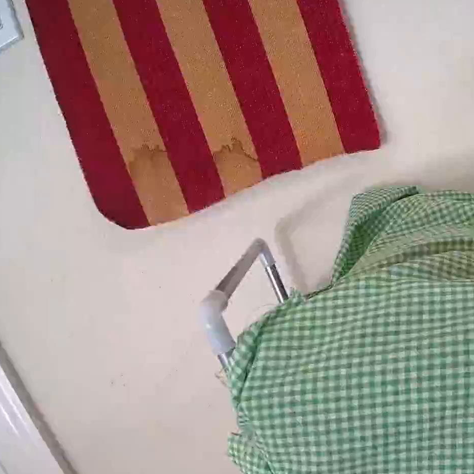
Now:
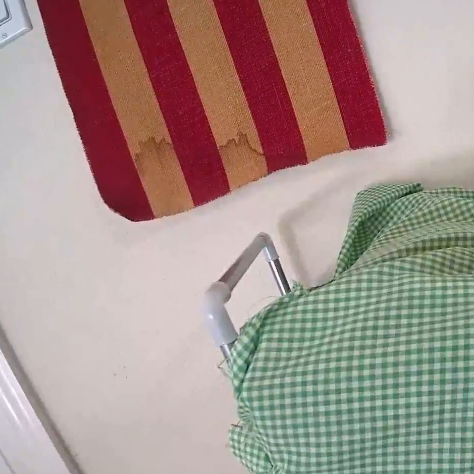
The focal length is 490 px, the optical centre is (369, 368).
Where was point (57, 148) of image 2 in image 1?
[51, 157]
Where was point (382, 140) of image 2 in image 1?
[376, 143]
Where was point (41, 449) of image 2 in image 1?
[40, 458]
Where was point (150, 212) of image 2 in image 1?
[145, 220]
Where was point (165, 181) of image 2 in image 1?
[160, 188]
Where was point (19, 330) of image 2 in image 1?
[16, 340]
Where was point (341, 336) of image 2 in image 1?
[340, 343]
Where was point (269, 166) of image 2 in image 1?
[263, 171]
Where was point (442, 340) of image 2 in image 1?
[442, 346]
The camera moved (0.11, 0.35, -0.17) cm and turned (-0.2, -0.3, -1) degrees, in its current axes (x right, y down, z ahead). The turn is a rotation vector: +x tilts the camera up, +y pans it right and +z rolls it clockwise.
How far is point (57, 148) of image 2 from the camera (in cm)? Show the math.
Match in image 1: (51, 157)
Lens distortion: too large to triangulate
Estimated depth ≈ 54.8 cm
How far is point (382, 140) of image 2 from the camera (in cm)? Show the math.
Match in image 1: (376, 143)
Lens distortion: too large to triangulate
Estimated depth ≈ 54.9 cm
